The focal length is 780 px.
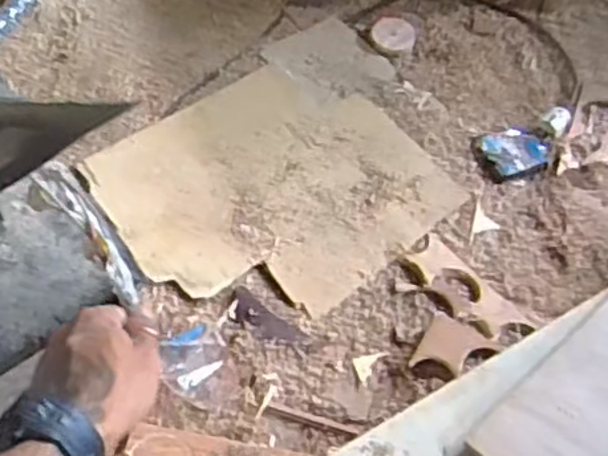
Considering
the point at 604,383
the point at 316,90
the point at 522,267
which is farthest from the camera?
the point at 316,90

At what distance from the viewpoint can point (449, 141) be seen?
1.061m

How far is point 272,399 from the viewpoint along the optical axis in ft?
2.700

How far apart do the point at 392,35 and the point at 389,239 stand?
38.1cm

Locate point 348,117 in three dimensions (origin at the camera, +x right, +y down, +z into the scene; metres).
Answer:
(0.062, -0.156, 1.088)

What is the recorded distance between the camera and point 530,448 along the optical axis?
0.754 m

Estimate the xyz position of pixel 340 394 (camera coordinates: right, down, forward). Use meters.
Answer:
(0.038, 0.176, 0.836)

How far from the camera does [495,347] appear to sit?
85.7 cm

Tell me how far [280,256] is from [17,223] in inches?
16.01

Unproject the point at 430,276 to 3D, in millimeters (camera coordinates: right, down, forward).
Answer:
(148, 56, 921)

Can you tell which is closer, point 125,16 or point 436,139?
point 436,139

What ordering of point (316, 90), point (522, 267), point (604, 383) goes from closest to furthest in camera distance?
1. point (604, 383)
2. point (522, 267)
3. point (316, 90)

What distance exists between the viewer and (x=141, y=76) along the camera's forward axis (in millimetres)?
1138

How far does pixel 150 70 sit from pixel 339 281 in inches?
18.27

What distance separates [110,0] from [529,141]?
2.303 feet

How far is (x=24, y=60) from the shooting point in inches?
45.57

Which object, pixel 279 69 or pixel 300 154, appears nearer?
pixel 300 154

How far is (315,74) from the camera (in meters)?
1.146

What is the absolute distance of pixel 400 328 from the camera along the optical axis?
88.8 centimetres

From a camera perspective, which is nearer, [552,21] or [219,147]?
[219,147]

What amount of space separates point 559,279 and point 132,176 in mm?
547

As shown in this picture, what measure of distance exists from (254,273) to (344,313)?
119 mm

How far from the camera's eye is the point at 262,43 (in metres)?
1.189
